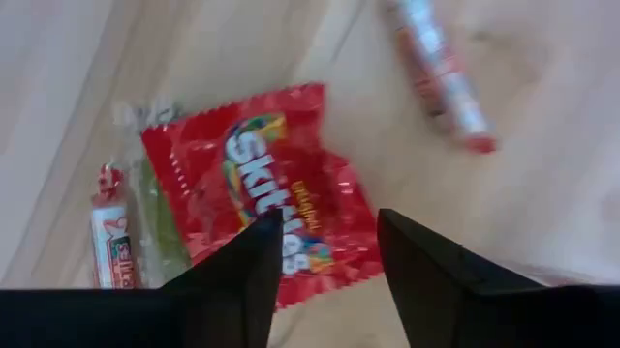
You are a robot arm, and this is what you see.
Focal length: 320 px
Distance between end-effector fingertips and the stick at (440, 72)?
Roughly 6.9 centimeters.
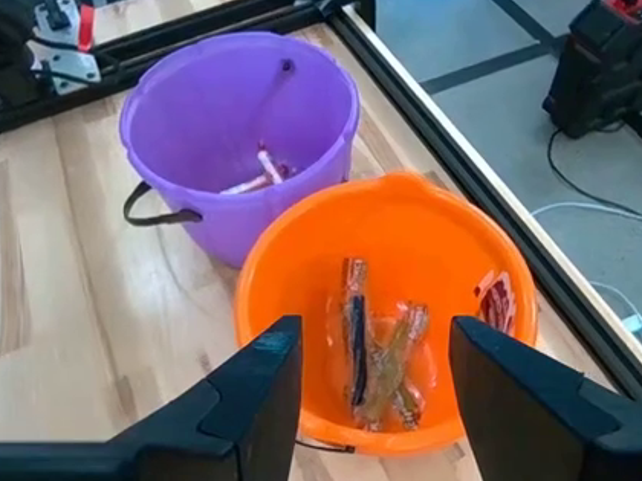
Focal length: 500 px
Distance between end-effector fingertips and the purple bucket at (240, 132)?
Roughly 40.3 centimeters.
